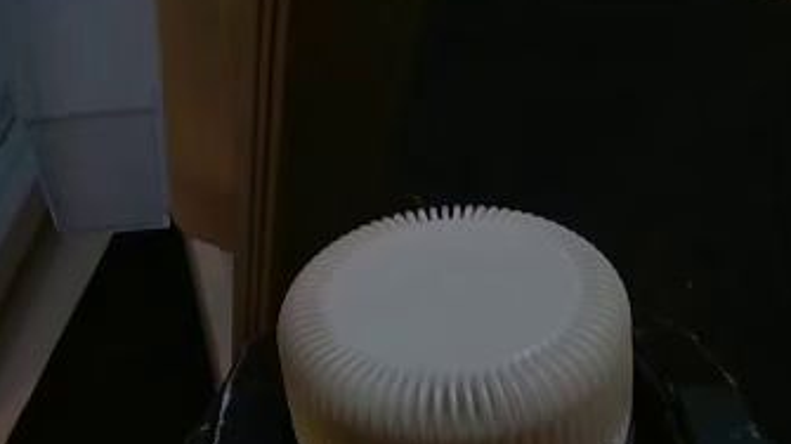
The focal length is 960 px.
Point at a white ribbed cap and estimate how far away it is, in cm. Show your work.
Location: (456, 341)
Opposite edges: (287, 390), (631, 370)
Size in the image = √((631 − 287)² + (390 − 370)²) = 345 px
True size ≈ 2.6 cm
Distance from the camera = focal length × true size ÷ size in the image = 960 × 2.6 ÷ 345 = 7.2 cm
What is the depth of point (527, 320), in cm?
7.1
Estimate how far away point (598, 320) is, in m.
0.071
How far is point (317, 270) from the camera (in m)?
0.081
